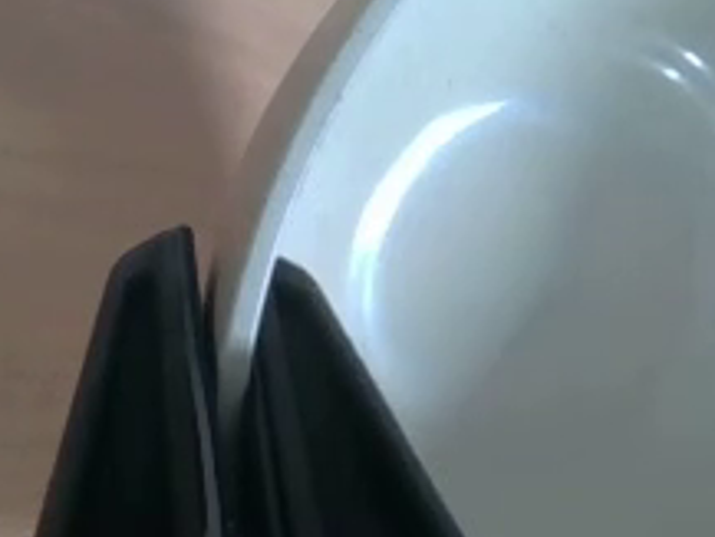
### Let me know the depth of the spot at (598, 357). (in centimeters)
17.2cm

### The spot at (710, 31): how much farther than the spot at (311, 354)? (in centimeters)
6.9cm

### Depth check: is the spot at (238, 31) in front of the spot at (301, 518) from the camera's point of view?
no

### How long would a straight line from the spot at (238, 31) to the spot at (311, 354) be? (in centimeters)
15.4cm

### Less than 38cm between the lens and the spot at (515, 271)?
yes

### What depth does the camera see the spot at (462, 284) at? (in centimeters)
16.3cm

